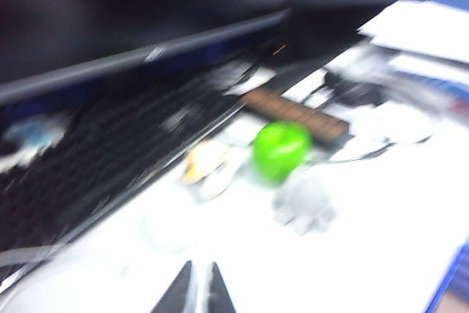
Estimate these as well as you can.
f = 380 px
How far are the fingers' ends from the octopus at pixel (305, 202) (metres)? Format: JSON
Answer: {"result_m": 0.37}
